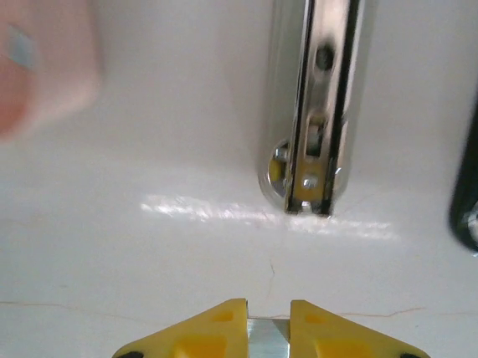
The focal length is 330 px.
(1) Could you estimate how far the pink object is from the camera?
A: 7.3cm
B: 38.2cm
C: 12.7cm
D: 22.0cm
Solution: C: 12.7cm
